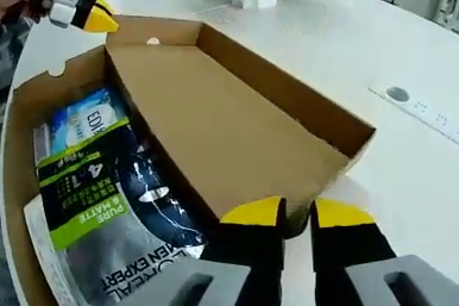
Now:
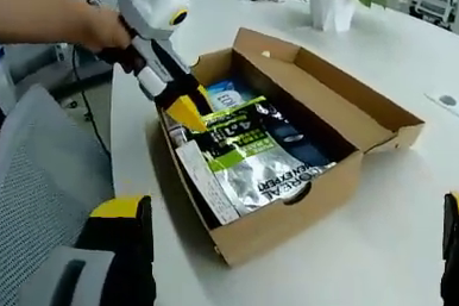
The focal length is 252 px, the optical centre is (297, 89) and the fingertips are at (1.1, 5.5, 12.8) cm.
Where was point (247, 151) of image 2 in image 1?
[90, 219]
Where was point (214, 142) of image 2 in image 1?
[57, 200]
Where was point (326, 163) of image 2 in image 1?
[198, 243]
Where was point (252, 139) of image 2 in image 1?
[98, 198]
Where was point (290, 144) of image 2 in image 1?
[147, 207]
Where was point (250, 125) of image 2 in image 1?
[100, 171]
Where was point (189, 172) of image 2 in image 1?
[35, 246]
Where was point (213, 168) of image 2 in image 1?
[54, 245]
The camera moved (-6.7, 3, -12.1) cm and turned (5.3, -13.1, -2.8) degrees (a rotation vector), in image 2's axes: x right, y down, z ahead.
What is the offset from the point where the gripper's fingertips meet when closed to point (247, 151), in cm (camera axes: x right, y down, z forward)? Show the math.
In image 1: (90, 219)
Lens distortion: too large to triangulate
Depth by eye ≈ 25.6 cm
Right of the camera ≈ -5.3 cm
Down from the camera ≈ 6.5 cm
Offset = (right, down, depth) − fingertips = (-5.3, 6.5, 25.6) − (1.1, 5.5, 12.8) = (-6.4, 1.0, 12.8) cm
Is that point where the fingertips would close? no
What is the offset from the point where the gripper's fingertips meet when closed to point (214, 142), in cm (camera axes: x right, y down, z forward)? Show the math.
In image 1: (57, 200)
Lens distortion: too large to triangulate
Depth by eye ≈ 26.5 cm
Right of the camera ≈ -9.2 cm
Down from the camera ≈ 5.9 cm
Offset = (right, down, depth) − fingertips = (-9.2, 5.9, 26.5) − (1.1, 5.5, 12.8) = (-10.3, 0.4, 13.7) cm
Is that point where the fingertips would close? no
